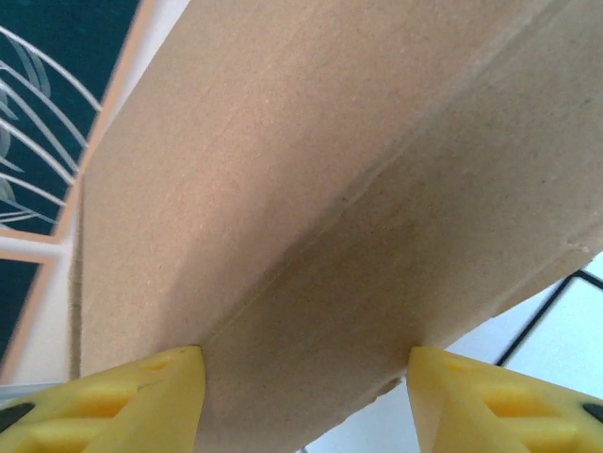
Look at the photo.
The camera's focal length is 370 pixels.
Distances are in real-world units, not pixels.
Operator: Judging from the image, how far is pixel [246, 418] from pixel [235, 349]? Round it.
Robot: Around 1 inch
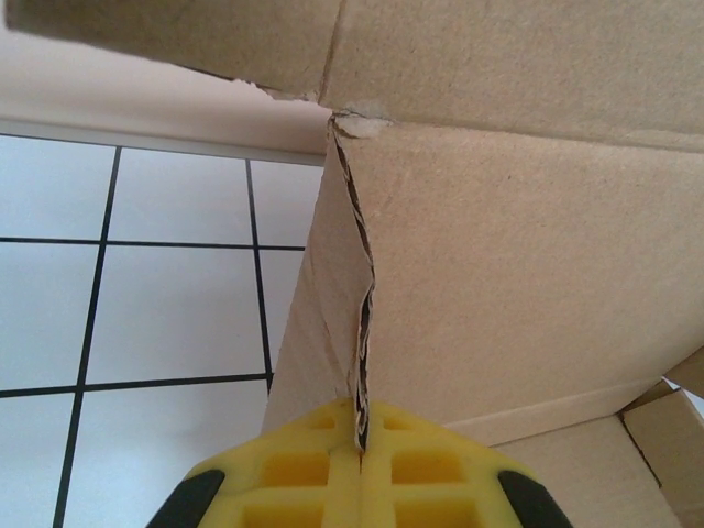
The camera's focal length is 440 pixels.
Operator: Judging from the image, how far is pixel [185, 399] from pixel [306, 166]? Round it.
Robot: Around 9 inches
